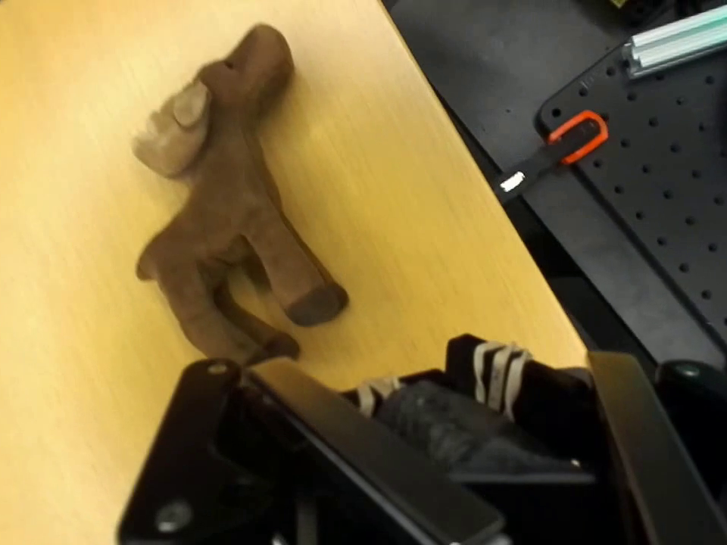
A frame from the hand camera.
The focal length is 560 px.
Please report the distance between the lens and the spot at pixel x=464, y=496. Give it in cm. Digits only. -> 7.5
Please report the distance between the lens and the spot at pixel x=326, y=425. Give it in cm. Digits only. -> 9.3
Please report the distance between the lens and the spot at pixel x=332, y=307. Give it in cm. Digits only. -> 34.1
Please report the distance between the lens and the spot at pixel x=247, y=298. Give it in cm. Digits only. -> 39.2
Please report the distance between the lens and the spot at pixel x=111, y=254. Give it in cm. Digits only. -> 40.5
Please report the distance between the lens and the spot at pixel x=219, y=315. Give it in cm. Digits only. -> 35.0
